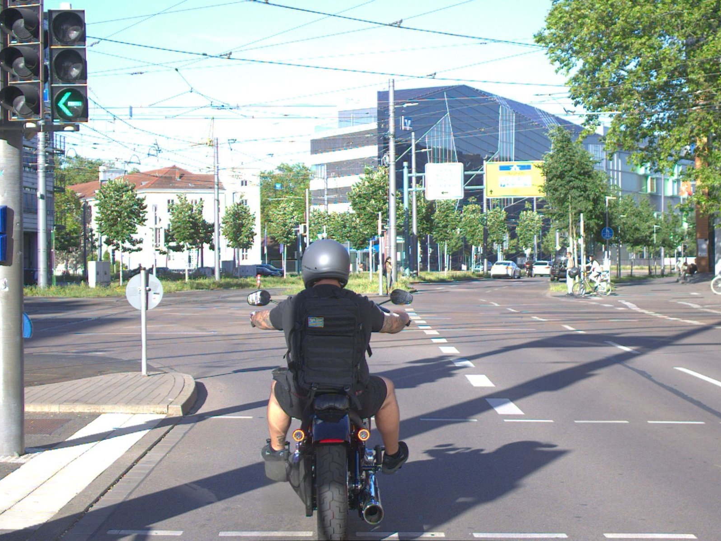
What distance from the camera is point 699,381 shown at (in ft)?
61.5

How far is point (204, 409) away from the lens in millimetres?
14935

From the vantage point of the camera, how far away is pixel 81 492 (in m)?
9.70

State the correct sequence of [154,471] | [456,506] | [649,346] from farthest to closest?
[649,346] > [154,471] > [456,506]

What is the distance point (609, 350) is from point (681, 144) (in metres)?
43.4

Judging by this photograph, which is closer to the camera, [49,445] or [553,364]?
[49,445]

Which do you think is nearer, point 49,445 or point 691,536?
point 691,536

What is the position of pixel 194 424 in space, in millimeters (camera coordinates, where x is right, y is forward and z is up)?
(-1467, 13675, -1355)

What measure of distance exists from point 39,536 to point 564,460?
475 cm

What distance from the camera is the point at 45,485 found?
999 cm

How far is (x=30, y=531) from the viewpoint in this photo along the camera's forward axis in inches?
330

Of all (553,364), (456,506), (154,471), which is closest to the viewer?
(456,506)

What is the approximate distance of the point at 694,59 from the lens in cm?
5835

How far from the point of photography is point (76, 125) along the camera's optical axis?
1104cm

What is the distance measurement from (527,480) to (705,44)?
56749 millimetres

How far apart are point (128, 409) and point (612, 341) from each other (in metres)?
13.8

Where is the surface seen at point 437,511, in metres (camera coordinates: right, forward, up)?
(0.46, 9.16, -1.42)

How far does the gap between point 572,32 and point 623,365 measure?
42925 mm

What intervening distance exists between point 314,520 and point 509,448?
199 inches

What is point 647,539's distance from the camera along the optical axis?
833 centimetres

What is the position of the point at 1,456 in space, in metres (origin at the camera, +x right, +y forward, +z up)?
(-2.61, 11.21, -1.34)

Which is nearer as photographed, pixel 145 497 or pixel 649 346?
pixel 145 497

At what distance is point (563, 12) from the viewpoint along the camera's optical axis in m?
62.2
